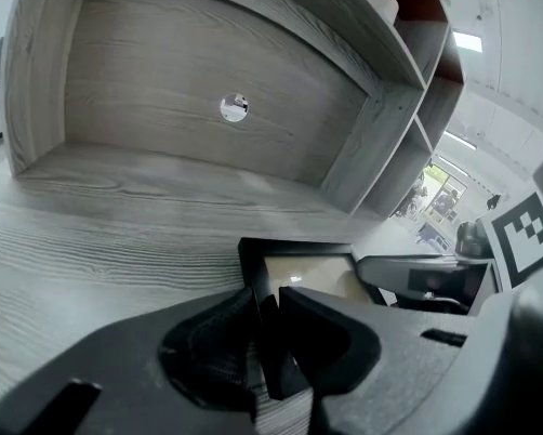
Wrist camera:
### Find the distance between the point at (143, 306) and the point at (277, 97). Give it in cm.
35.6 cm

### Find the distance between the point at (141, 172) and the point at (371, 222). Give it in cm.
52.2 cm

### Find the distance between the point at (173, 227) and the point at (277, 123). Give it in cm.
27.8 cm

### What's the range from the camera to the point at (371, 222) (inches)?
16.5 in

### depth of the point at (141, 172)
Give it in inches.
7.3 in

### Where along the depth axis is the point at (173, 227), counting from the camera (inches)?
5.8 in

